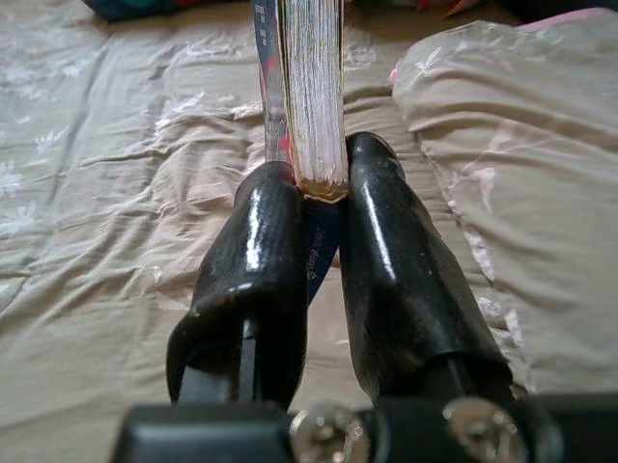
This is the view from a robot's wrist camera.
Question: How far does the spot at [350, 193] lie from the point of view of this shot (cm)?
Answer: approximately 7.6 cm

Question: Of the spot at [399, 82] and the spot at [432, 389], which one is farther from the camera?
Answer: the spot at [399, 82]

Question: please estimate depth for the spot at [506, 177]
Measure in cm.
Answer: approximately 43.0 cm

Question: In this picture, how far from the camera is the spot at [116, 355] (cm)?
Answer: approximately 40.9 cm

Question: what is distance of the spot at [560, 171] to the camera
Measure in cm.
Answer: approximately 40.8 cm

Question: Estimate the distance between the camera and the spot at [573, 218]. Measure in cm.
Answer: approximately 37.2 cm

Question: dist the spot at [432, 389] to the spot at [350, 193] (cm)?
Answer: approximately 3.9 cm

